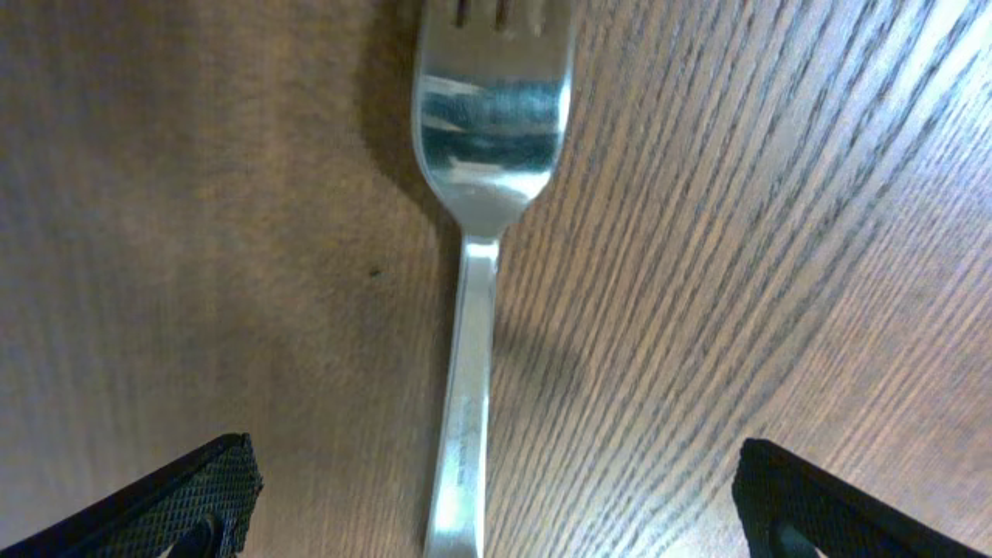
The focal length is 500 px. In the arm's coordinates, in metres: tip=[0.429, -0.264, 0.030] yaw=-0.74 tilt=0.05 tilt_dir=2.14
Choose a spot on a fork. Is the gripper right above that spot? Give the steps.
Fork: pixel (493, 55)
Where the gripper would land: (498, 357)
Gap right in the picture: about -0.002 m
Gap up in the picture: about 0.070 m
Picture right, in the arm's axes = (cos(yaw), sin(yaw)) = (cos(-0.74), sin(-0.74)) = (0.738, -0.674)
Picture up, in the arm's axes = (-sin(yaw), cos(yaw)) = (0.674, 0.738)
Move = gap right * picture right + gap up * picture up = -0.002 * (0.738, -0.674) + 0.070 * (0.674, 0.738) = (0.046, 0.053) m
New position = tip + move = (0.429, -0.264) + (0.046, 0.053) = (0.475, -0.211) m
Distance to move = sqrt(0.046^2 + 0.053^2) = 0.070 m
Lined up (within 0.02 m)? 0.070 >= 0.02, so no
